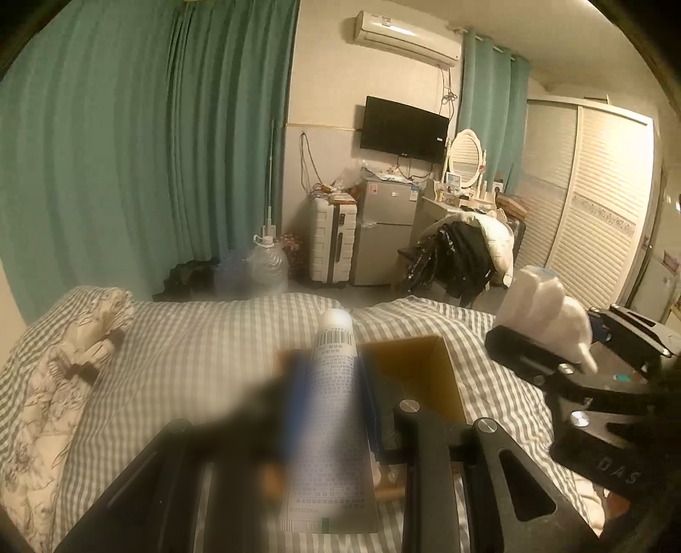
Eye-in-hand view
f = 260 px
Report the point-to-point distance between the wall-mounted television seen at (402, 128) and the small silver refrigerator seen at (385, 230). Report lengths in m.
About 0.83 metres.
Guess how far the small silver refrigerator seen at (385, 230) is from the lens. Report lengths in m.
About 1.74 metres.
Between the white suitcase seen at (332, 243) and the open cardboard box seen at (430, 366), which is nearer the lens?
The open cardboard box is closer to the camera.
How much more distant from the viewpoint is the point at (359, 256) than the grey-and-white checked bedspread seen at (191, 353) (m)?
Estimated 1.46 metres.
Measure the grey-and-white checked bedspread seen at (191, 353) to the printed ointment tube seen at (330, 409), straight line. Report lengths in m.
My estimate is 0.33 metres.
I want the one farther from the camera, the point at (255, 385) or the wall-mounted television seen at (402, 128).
Looks like the wall-mounted television seen at (402, 128).
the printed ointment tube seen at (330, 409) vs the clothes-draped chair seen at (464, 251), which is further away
Farther: the clothes-draped chair
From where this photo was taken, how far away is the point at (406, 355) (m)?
It's roughly 0.33 metres from the lens.
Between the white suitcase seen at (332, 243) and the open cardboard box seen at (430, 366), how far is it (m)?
Close to 1.41 metres.
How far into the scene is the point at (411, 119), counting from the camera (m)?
About 1.61 metres from the camera.
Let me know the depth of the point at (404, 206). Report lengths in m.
Looks like 1.69 metres.
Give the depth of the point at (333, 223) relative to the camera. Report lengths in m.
Roughly 1.61 metres from the viewpoint.
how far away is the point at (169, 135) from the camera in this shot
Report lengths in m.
Maybe 1.40 metres.
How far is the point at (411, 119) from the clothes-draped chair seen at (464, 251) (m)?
Around 1.25 metres, point to point.
